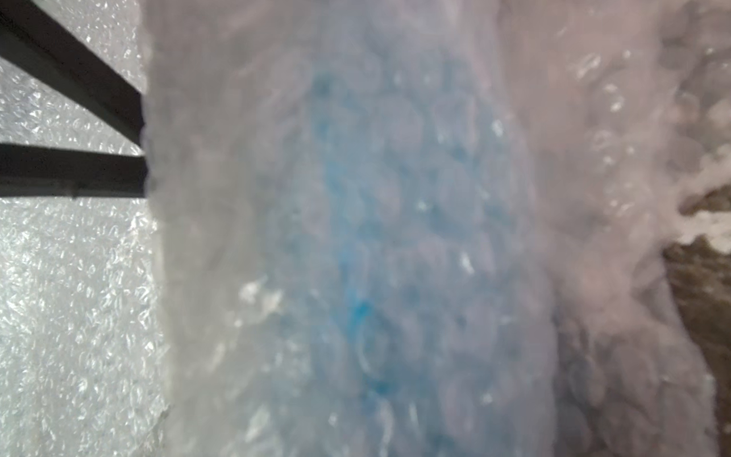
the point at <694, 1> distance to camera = 10 centimeters
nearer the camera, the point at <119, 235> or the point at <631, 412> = the point at <631, 412>
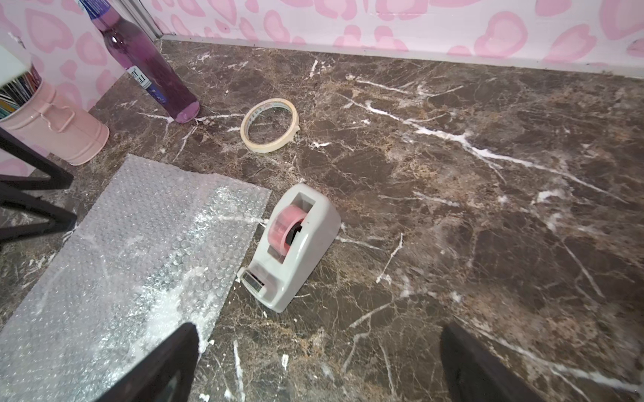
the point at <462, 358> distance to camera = 8 centimeters
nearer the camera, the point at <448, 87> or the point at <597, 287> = the point at <597, 287>
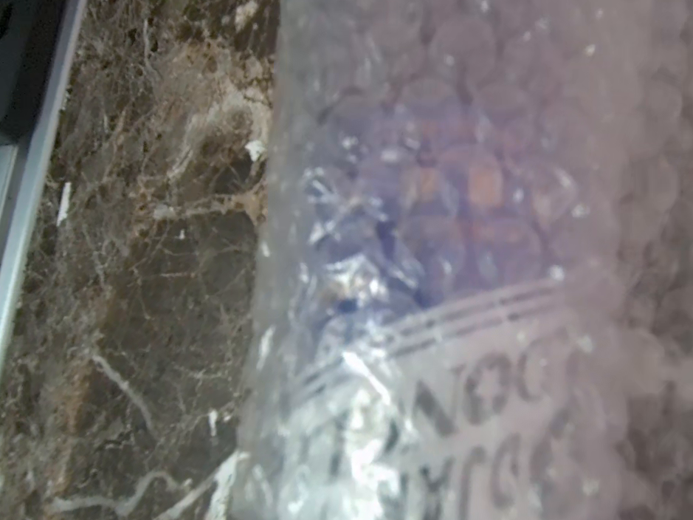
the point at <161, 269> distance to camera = 17 centimeters
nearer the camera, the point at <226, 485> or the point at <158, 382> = the point at <226, 485>
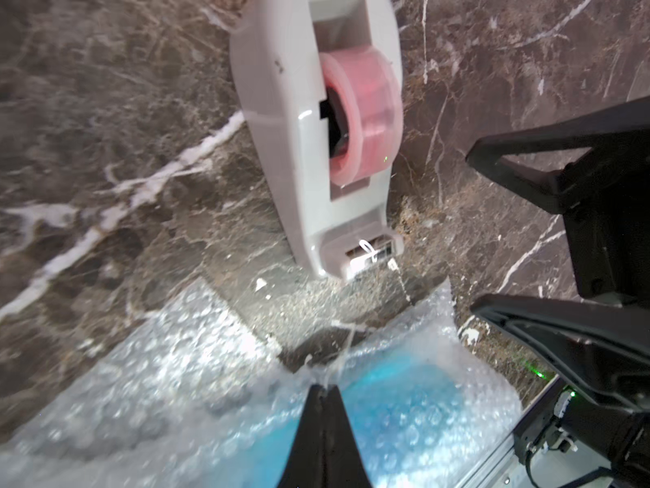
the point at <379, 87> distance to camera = 10 centimeters
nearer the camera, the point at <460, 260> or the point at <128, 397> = the point at <128, 397>
